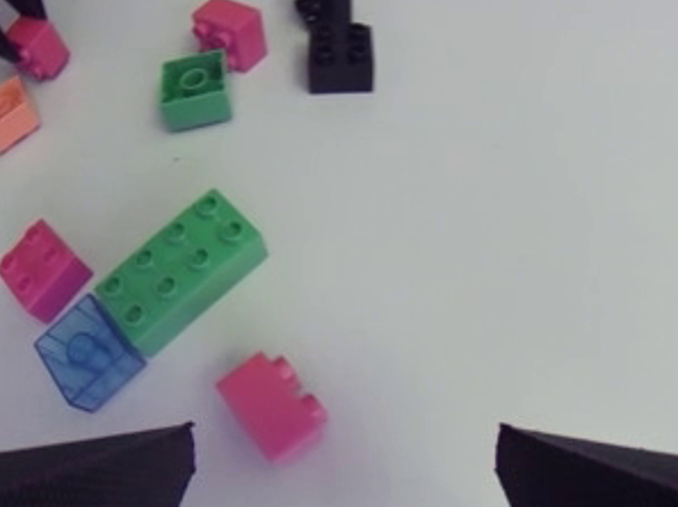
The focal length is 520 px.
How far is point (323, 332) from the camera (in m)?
0.197
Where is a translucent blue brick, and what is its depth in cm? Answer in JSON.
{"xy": [90, 361], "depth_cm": 17.3}
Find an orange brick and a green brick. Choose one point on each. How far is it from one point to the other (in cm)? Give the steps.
Orange brick: pixel (3, 110), depth ≈ 21.9 cm
Green brick: pixel (176, 275), depth ≈ 18.5 cm
Difference in the image plane ≈ 15.4 cm
Depth difference = 21.9 - 18.5 = 3.4 cm
Total distance = sqrt(difference in the image plane^2 + depth difference^2) = sqrt(15.4^2 + 3.4^2) = 15.8 cm
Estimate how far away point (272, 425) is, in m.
0.166
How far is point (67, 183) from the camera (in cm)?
22.4
